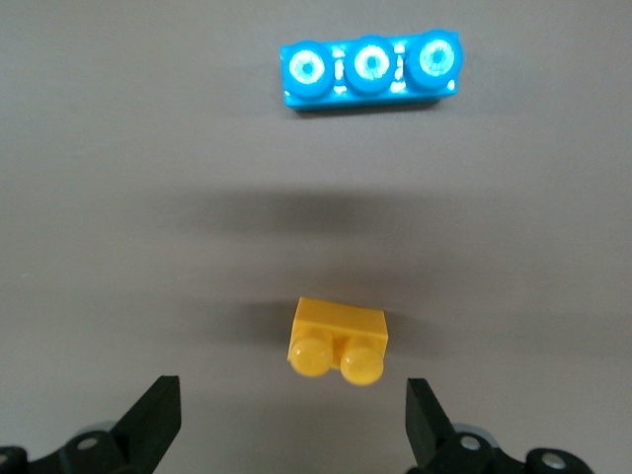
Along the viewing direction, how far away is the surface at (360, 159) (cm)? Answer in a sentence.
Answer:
The photo places the surface at (360, 159) at a depth of 24.9 cm.
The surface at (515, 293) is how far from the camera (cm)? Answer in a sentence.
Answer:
Seen from the camera, the surface at (515, 293) lies at a depth of 27.0 cm.
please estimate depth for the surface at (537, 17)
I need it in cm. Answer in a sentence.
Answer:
Seen from the camera, the surface at (537, 17) lies at a depth of 22.2 cm.
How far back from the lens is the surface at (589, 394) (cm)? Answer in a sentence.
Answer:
The estimated depth of the surface at (589, 394) from the camera is 28.9 cm.
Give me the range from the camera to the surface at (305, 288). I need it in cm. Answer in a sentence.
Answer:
From the lens, the surface at (305, 288) is about 27.6 cm away.
